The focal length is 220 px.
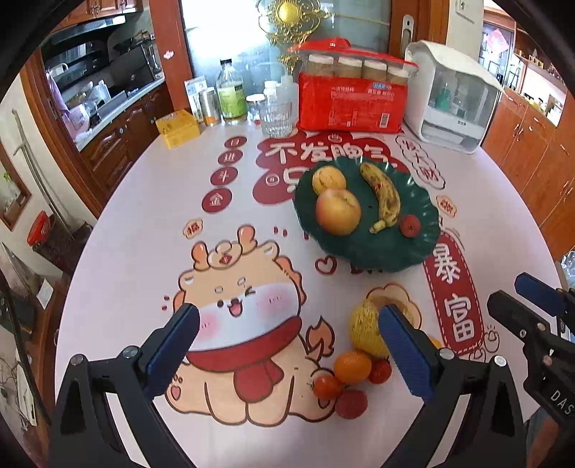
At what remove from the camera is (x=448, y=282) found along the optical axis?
0.852 ft

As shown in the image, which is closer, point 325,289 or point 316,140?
point 325,289

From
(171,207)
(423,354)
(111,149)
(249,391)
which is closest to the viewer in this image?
(423,354)

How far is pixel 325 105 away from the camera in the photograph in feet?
1.391

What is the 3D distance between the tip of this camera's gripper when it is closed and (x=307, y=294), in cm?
14.1

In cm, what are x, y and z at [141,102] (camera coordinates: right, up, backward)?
(-112.0, 109.5, -117.0)

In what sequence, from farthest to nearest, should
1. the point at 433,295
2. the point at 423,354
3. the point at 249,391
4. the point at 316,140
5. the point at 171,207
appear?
the point at 316,140
the point at 171,207
the point at 433,295
the point at 249,391
the point at 423,354

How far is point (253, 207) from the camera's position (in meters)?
0.352

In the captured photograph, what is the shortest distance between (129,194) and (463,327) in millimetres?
670

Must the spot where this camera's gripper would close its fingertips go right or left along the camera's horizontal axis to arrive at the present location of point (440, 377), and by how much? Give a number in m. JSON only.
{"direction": "right", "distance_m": 0.054}

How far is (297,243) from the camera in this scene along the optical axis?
0.309 meters

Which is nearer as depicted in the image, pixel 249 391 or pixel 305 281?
pixel 249 391

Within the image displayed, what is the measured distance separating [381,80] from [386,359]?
543 millimetres

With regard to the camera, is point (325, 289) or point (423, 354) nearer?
point (423, 354)

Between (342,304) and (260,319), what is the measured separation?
0.100 metres

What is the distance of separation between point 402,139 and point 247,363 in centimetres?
60.1

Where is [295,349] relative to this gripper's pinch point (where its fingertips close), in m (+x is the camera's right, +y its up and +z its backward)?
(0.011, -0.084, -0.098)

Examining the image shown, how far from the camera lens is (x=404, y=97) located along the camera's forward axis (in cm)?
40.0

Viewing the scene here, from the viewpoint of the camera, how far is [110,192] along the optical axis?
40.76 inches

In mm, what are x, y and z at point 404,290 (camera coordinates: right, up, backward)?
(158, -61, -260)

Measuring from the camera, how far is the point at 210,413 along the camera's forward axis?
0.606 ft

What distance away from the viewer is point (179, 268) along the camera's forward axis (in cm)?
29.2

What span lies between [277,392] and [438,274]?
0.270 meters

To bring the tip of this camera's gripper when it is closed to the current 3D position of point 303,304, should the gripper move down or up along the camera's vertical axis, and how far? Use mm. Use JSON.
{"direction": "down", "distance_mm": 38}

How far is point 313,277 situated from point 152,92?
2004 mm

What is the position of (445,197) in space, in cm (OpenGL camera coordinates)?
(32.3, 9.4, -35.8)

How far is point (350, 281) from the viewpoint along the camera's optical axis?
27.3 cm
